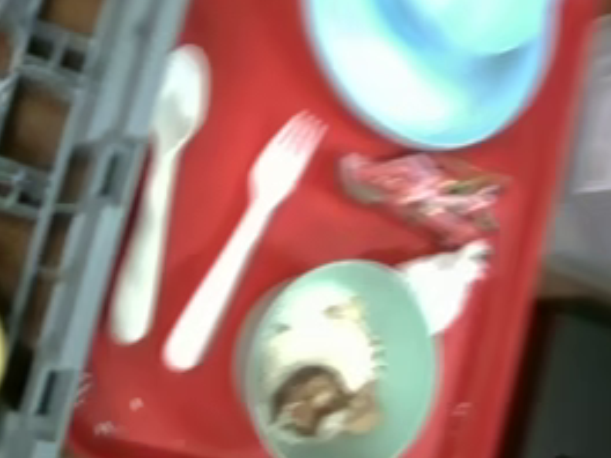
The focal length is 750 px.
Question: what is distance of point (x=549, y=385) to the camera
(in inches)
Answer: 21.0 inches

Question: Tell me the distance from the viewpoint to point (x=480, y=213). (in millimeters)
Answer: 504 millimeters

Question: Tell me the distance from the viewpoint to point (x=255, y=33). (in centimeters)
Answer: 42.7 centimeters

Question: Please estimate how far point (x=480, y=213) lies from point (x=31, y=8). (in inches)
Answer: 12.0 inches

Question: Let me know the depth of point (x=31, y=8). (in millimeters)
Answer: 349 millimeters

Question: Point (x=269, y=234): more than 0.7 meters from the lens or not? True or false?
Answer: false

